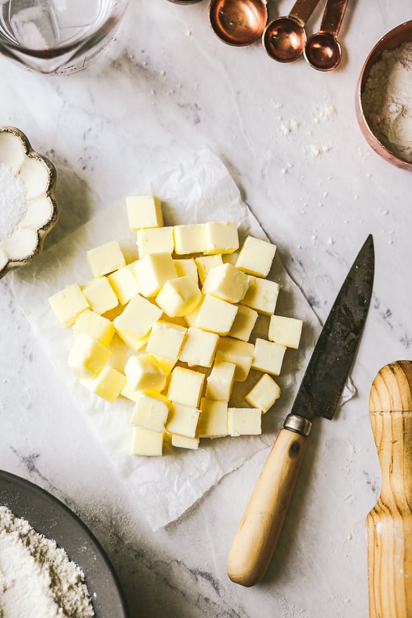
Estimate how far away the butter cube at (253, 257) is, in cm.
61.0
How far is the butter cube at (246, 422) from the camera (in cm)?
60.2
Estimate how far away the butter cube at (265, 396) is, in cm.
60.6
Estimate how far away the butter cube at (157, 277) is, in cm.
59.5
